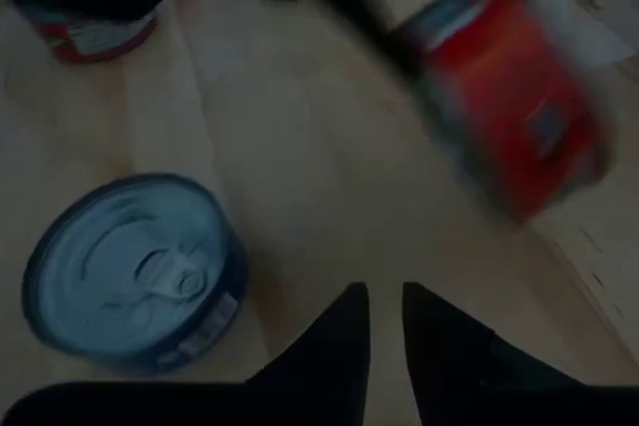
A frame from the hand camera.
From the image, the width of the blue tin near (131, 267) is estimated at 3.5 inches.
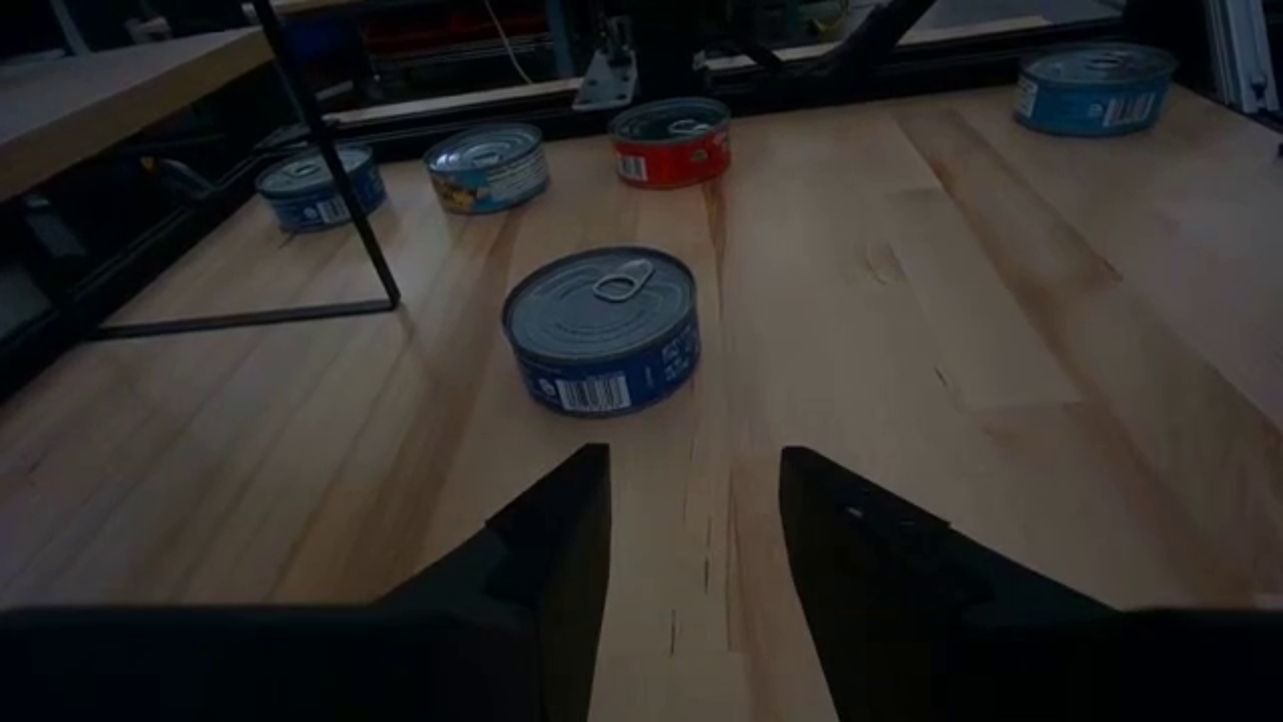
From the image, the width of the blue-labelled tin near (600, 329) is estimated at 3.2 inches.
